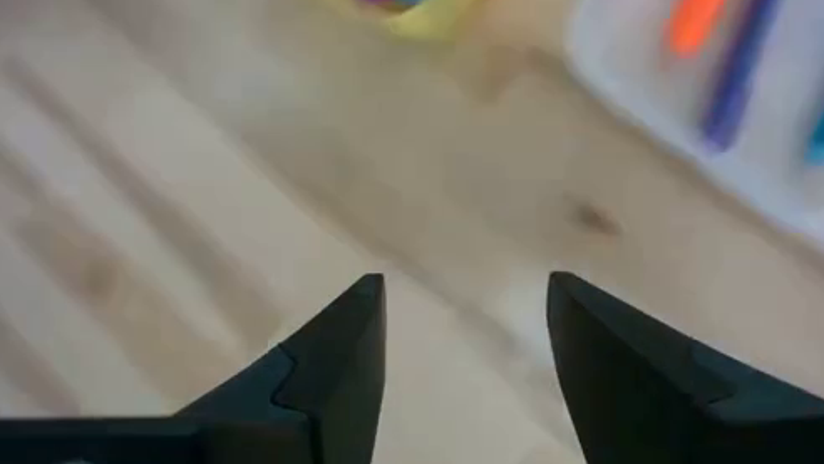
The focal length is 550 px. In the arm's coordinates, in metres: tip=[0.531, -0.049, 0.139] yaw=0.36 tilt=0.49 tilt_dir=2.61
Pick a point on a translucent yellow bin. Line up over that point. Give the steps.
Translucent yellow bin: pixel (407, 22)
Where the gripper would land: (551, 255)
Offset right in the picture ≈ -0.050 m
Offset up in the picture ≈ 0.092 m
Picture right, in the arm's axes = (cos(yaw), sin(yaw)) = (cos(0.36), sin(0.36)) = (0.936, 0.352)
Picture up, in the arm's axes = (-sin(yaw), cos(yaw)) = (-0.352, 0.936)
Move = offset right * picture right + offset up * picture up = -0.050 * (0.936, 0.352) + 0.092 * (-0.352, 0.936) = (-0.079, 0.069) m
New position = tip + move = (0.531, -0.049) + (-0.079, 0.069) = (0.452, 0.020) m
Length of the move = sqrt((-0.079)^2 + 0.069^2) = 0.105 m
Lined up already (within 0.02 m)? 0.105 >= 0.02, so no
